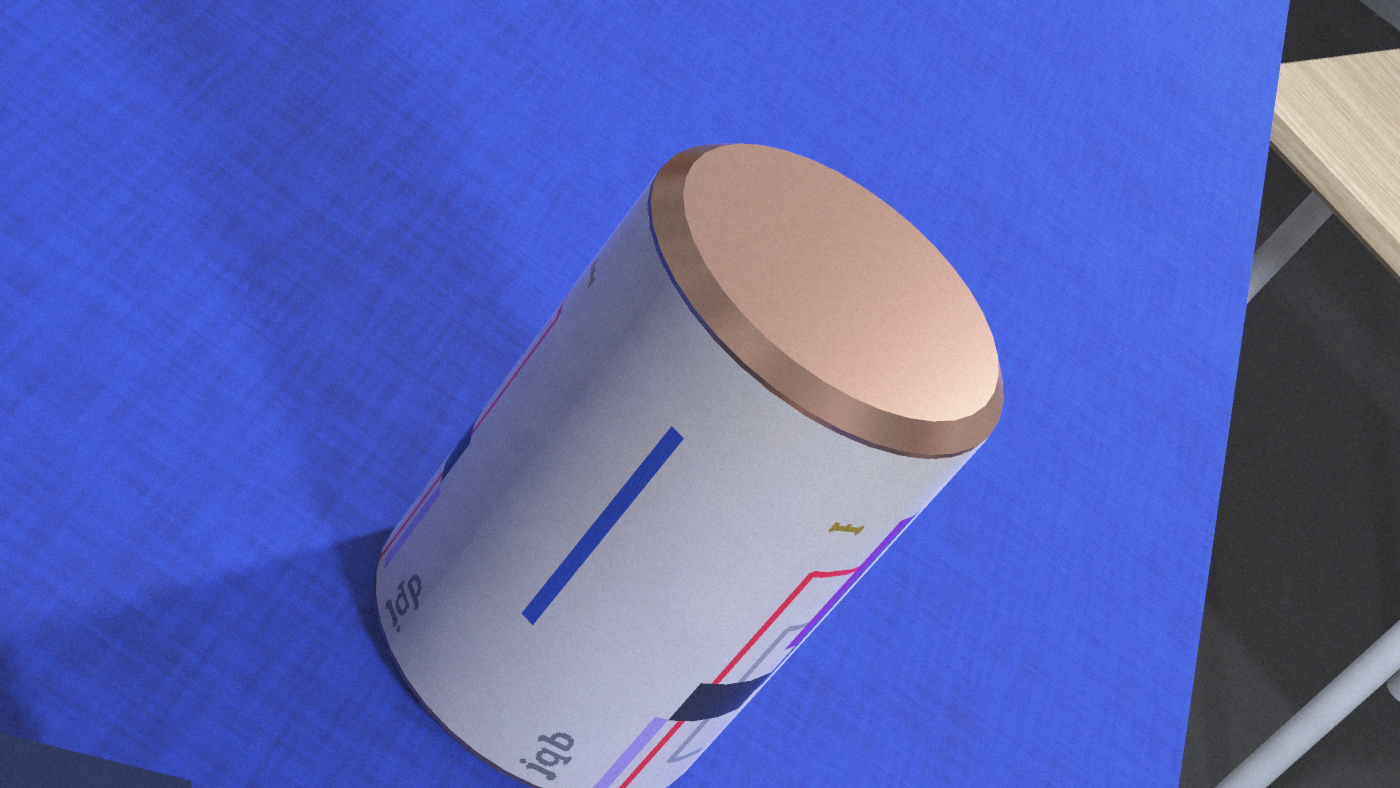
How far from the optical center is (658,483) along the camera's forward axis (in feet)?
1.42

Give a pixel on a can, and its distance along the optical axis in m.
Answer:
(685,471), 0.429 m

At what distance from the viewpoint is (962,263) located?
0.72m

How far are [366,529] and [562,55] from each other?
0.21 metres

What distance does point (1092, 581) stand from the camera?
25.20 inches

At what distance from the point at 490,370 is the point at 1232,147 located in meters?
0.41

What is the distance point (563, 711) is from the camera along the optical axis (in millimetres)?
461

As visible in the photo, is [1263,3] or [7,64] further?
[1263,3]

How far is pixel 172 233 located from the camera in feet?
1.75

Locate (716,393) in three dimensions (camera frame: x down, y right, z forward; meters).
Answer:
(0.000, 0.003, 0.420)

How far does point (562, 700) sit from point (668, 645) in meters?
0.02

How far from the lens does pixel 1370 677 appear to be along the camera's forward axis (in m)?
2.03

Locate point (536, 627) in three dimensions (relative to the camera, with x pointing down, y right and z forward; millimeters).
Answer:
(41, -29, 453)

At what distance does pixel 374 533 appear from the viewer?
1.652ft

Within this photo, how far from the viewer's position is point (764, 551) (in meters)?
0.44

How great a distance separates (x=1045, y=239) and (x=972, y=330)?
0.31m

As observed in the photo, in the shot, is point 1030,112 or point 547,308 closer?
point 547,308

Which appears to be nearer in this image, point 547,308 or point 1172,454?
point 547,308
